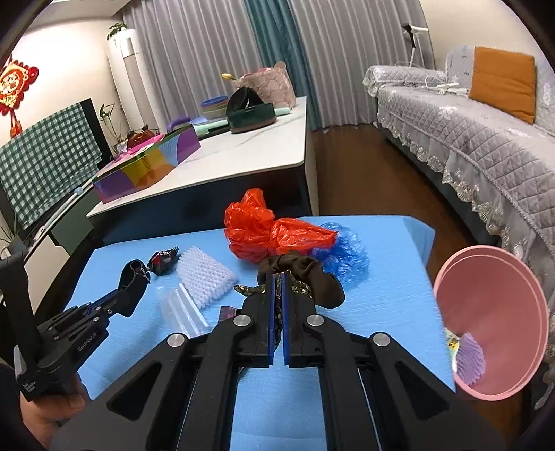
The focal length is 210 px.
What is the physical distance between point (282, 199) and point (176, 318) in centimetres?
22.6

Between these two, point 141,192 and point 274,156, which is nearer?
point 274,156

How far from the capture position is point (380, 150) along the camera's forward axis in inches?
49.46

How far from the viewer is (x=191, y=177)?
338mm

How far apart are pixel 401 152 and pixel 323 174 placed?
1.941ft

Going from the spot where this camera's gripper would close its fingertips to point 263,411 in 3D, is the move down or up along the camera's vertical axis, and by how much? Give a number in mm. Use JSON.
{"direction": "down", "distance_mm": 128}

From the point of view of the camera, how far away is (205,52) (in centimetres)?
147.0

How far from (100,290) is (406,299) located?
20.62 inches

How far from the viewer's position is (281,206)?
322 mm

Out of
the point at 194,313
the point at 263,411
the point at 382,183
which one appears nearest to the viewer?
the point at 263,411

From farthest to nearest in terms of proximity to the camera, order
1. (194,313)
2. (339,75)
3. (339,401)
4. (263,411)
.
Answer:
(339,75)
(194,313)
(263,411)
(339,401)

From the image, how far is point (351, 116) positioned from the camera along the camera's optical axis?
178.4 cm

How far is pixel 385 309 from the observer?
0.190 m

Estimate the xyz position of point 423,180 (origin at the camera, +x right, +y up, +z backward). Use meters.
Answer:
(0.733, 0.237, -0.871)

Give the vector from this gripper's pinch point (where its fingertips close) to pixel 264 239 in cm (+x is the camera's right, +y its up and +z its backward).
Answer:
(-1.6, 2.3, -12.4)

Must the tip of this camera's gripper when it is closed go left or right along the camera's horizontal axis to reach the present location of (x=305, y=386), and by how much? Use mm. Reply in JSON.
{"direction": "right", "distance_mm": 24}

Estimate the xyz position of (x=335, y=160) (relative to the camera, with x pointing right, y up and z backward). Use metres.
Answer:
(0.364, 0.426, -1.256)

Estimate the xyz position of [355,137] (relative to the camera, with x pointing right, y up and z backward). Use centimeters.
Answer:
(63.5, 73.9, -154.8)

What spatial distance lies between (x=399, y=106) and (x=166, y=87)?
2.201 m

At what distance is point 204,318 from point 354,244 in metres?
0.200

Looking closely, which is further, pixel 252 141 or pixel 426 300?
pixel 252 141

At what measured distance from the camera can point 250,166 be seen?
0.303 m

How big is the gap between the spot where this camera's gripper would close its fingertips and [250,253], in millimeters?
138

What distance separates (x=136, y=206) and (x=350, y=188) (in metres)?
0.883

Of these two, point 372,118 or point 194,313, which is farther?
point 372,118

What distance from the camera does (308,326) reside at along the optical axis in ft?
0.246

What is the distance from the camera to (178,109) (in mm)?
1870
